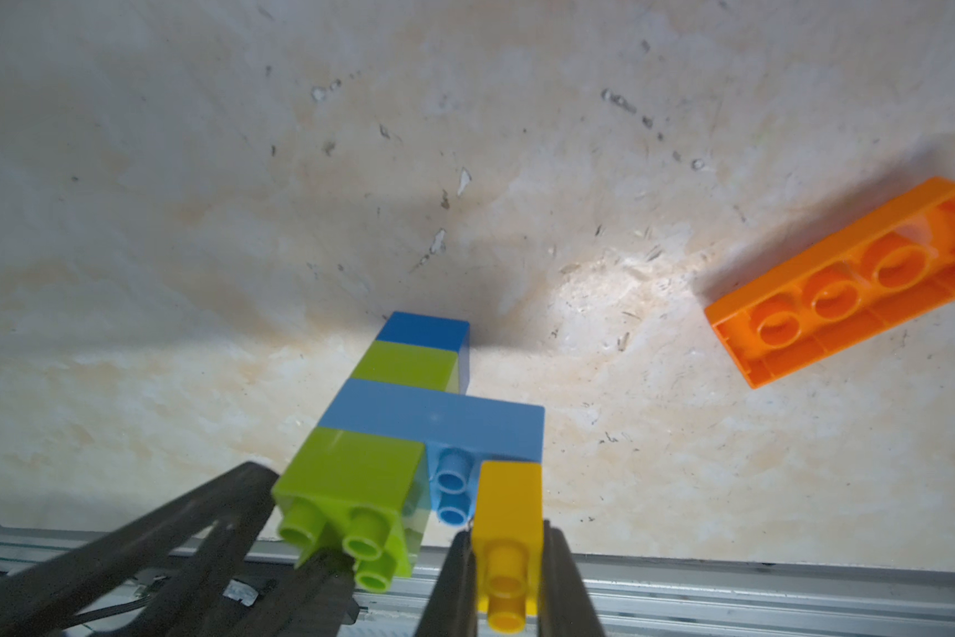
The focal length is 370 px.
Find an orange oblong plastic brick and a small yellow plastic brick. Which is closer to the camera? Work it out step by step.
Orange oblong plastic brick: at (904, 261), depth ≈ 10.9 cm
Small yellow plastic brick: at (509, 527), depth ≈ 7.6 cm
Comparison: 7.6 < 10.9
Closer: small yellow plastic brick
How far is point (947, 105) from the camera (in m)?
0.10
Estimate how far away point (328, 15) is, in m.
0.10
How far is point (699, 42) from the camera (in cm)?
9.5
